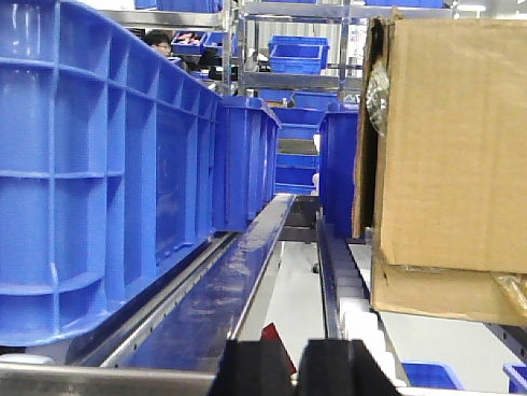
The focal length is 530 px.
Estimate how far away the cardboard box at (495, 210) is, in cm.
33.4
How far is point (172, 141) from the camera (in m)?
0.435
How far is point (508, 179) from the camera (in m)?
0.332
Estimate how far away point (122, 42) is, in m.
0.291
